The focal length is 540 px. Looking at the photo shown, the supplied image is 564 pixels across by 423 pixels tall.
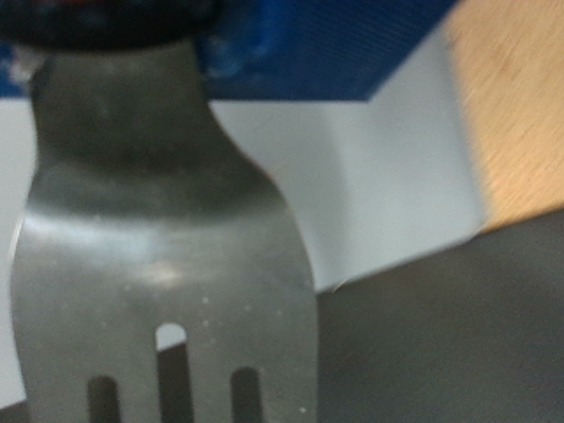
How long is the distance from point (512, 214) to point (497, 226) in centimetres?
1.5

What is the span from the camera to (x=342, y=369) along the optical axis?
1.166ft

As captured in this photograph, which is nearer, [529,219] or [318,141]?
[318,141]

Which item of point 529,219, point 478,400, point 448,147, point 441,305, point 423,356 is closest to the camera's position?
point 448,147

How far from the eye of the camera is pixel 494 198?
448mm

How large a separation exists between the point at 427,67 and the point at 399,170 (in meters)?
0.028

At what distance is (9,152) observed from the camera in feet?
0.430

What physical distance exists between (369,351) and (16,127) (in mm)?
286

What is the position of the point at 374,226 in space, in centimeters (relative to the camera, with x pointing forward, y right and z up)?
(15.6, 2.4, -0.5)

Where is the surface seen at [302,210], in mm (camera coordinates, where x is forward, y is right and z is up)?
(150, 3, 0)

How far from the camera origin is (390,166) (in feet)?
0.493

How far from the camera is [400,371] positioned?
340mm

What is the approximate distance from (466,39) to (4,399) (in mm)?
365

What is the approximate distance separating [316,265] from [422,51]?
6.6 centimetres

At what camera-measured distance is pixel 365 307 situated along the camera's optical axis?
1.337ft

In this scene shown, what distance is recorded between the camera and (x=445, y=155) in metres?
0.153

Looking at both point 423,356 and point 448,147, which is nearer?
point 448,147

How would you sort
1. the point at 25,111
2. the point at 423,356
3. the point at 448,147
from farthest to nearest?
the point at 423,356, the point at 448,147, the point at 25,111

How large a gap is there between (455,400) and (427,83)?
0.224 metres

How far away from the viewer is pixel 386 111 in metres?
0.144

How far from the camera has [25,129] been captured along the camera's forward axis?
13.0cm

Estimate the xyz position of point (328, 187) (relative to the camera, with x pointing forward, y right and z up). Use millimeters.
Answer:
(149, 11, 6)

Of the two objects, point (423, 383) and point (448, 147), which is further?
point (423, 383)
